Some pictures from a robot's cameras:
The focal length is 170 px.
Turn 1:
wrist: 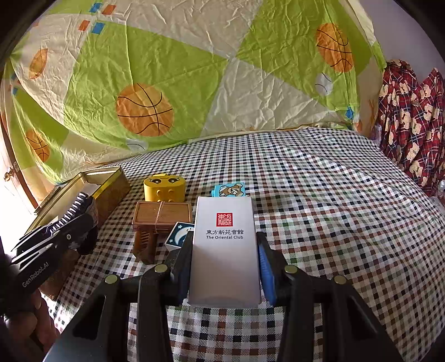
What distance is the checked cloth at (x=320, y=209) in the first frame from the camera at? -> 0.194m
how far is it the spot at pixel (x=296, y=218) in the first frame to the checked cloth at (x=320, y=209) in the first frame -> 0.037m
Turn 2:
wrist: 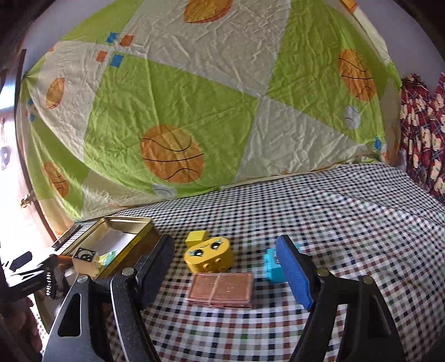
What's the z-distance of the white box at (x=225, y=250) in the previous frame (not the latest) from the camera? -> 0.099m
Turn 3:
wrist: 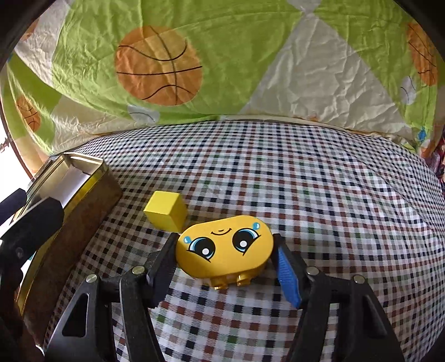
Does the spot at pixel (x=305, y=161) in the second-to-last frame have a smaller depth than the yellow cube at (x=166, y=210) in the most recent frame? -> No
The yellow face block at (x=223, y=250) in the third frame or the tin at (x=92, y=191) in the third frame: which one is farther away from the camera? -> The tin
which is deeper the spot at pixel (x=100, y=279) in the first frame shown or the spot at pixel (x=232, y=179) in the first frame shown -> The spot at pixel (x=232, y=179) in the first frame shown
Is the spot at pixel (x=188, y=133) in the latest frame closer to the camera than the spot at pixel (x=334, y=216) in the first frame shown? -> No
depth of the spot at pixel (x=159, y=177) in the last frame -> 0.206m
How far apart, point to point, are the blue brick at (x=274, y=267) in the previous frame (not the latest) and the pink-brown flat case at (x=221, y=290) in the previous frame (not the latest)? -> 0.061m
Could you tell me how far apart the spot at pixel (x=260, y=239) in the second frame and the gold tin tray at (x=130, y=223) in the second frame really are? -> 0.266m
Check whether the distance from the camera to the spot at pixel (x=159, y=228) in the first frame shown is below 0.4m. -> Yes
